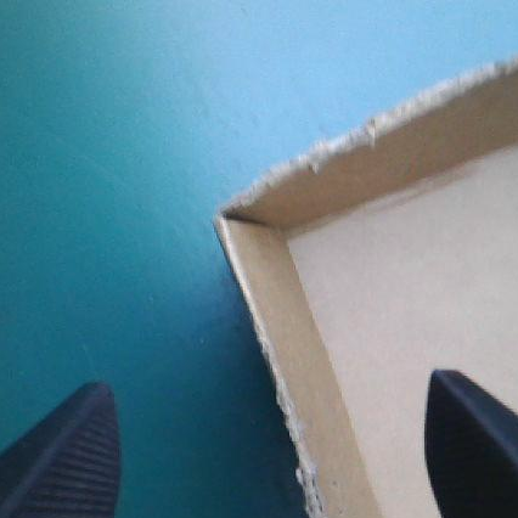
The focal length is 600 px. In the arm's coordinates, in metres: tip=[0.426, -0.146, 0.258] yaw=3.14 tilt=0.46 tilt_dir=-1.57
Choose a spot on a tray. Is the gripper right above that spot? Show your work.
Tray: pixel (488, 266)
Going straight down, the gripper lands at: (272, 384)
Offset right in the image ≈ 0.109 m
Offset up in the image ≈ 0.044 m
Image right, in the arm's axes = (cos(yaw), sin(yaw)) = (cos(3.14), sin(3.14)) = (-1.000, 0.002)
Image up, in the arm's axes = (-sin(yaw), cos(yaw)) = (-0.002, -1.000)
Move = offset right × image right + offset up × image up = 0.109 × (-1.000, 0.002) + 0.044 × (-0.002, -1.000) = (-0.109, -0.044) m
Target = tip + move = (0.426, -0.146) + (-0.109, -0.044) = (0.317, -0.190) m
Length of the move = √((-0.109)² + (-0.044)²) = 0.118 m
Lined up (within 0.02 m)? 0.118 ≥ 0.02, so no
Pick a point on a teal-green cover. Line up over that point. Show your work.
Teal-green cover: pixel (26, 183)
Going straight down, the gripper lands at: (272, 384)
Offset right in the image ≈ -0.121 m
Offset up in the image ≈ 0.094 m
Image right, in the arm's axes = (cos(yaw), sin(yaw)) = (cos(3.14), sin(3.14)) = (-1.000, 0.002)
Image up, in the arm's axes = (-sin(yaw), cos(yaw)) = (-0.002, -1.000)
Move = offset right × image right + offset up × image up = -0.121 × (-1.000, 0.002) + 0.094 × (-0.002, -1.000) = (0.121, -0.094) m
Target = tip + move = (0.426, -0.146) + (0.121, -0.094) = (0.547, -0.240) m
Length of the move = √(0.121² + (-0.094)²) = 0.153 m
Lined up to begin with (within 0.02 m)? 0.153 ≥ 0.02, so no
